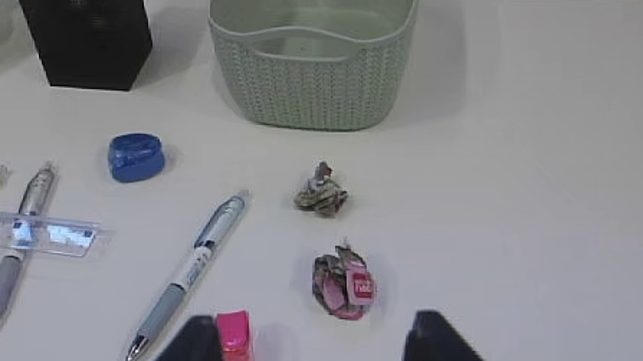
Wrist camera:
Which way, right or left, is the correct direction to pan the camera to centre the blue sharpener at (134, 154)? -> left
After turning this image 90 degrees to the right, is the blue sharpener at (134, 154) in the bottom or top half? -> top
